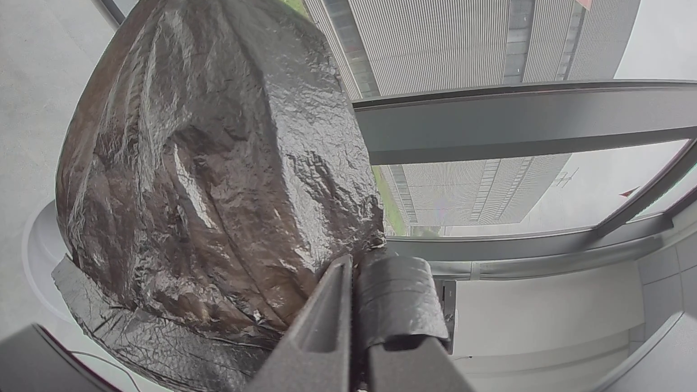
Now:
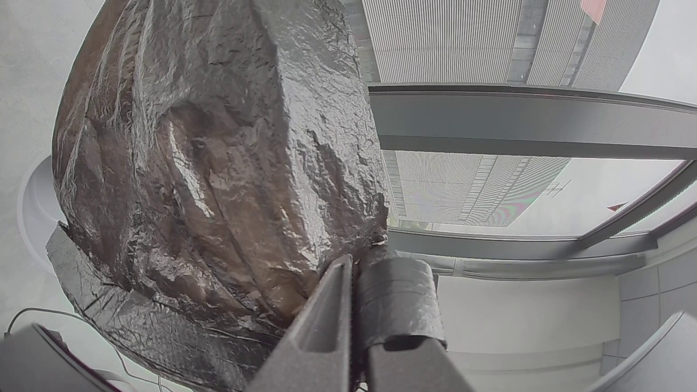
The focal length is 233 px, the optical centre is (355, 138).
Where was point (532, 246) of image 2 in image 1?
[547, 240]
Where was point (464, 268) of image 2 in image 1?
[481, 271]
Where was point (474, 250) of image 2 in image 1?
[489, 251]
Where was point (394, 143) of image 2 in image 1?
[396, 155]
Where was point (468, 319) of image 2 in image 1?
[489, 320]
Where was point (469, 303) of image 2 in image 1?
[489, 305]
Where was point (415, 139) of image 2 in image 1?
[417, 149]
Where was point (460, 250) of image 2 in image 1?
[475, 252]
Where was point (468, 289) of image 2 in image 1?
[486, 291]
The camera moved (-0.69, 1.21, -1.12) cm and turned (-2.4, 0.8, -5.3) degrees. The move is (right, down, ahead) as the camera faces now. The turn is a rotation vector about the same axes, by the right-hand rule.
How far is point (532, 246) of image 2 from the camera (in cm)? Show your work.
Match in image 1: (547, 240)
Lens distortion: too large to triangulate
Estimated depth ≈ 138.0 cm
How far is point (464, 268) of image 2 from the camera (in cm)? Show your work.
Match in image 1: (481, 271)
Lens distortion: too large to triangulate
Estimated depth ≈ 172.1 cm
